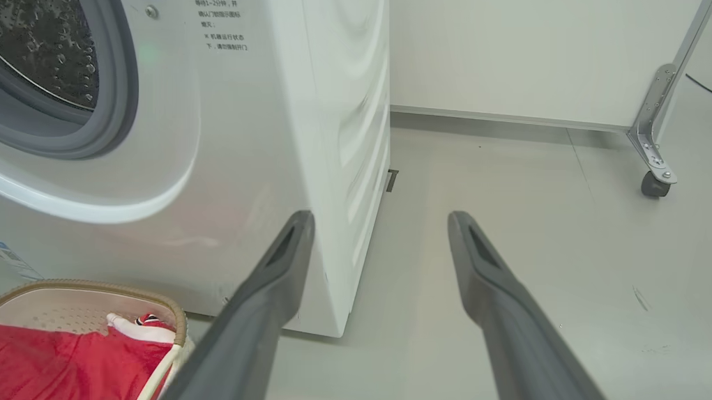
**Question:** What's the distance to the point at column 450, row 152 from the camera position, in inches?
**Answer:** Close to 34.8 in.

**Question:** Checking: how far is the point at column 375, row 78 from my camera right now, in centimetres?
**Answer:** I'd estimate 55.0 cm.

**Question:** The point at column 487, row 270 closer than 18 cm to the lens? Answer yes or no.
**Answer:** Yes

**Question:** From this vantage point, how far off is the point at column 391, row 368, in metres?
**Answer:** 0.476 m or so.

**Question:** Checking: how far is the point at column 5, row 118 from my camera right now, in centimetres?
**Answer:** Close to 37.4 cm.

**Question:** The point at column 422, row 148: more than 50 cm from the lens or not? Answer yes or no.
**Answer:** Yes

